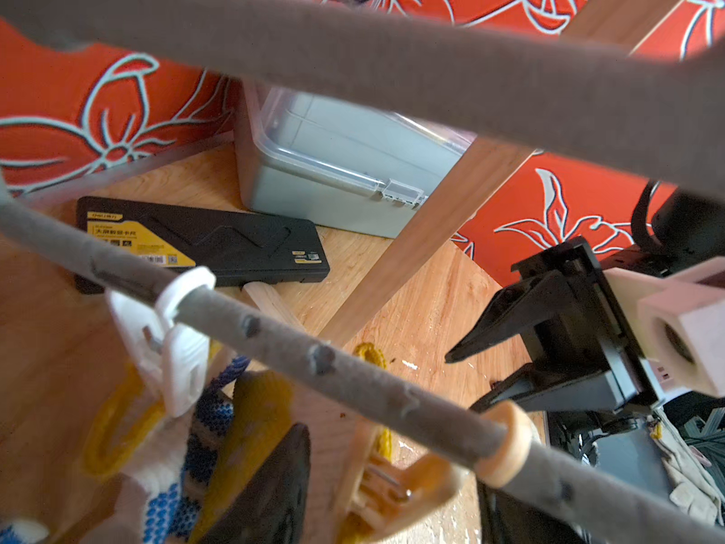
what depth is point x=402, y=161 at
I need it in cm.
Answer:
Around 41.0 centimetres.
Depth reading at point x=619, y=393? I need it in cm.
Answer:
Around 17.5 centimetres.
Which is closest to the camera between point x=171, y=247 and point x=354, y=223?
Answer:
Point x=171, y=247.
Relative to the camera, is point x=401, y=332 nearer than point x=528, y=465?
Answer:
No.
